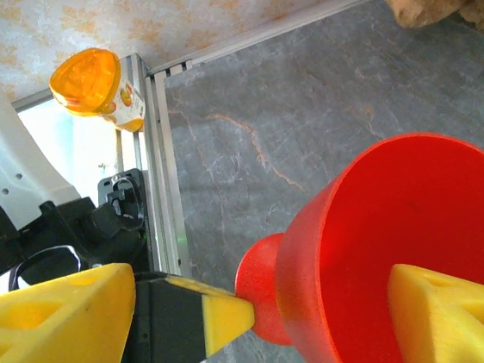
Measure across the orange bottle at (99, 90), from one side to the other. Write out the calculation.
Real size: about 8.8 cm
Edge pixels: (92, 115), (111, 53)
Size in the image = sqrt((111 - 92)^2 + (115 - 53)^2) = 65 px
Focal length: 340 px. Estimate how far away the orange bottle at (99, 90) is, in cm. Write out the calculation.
Depth = focal length * real size / size in the image = 340 * 8.8 / 65 = 46.0 cm
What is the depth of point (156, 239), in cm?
44.0
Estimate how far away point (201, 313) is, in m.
0.204
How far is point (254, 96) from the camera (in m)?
0.483
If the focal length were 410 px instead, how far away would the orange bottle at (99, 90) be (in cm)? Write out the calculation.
Depth = focal length * real size / size in the image = 410 * 8.8 / 65 = 55.5 cm
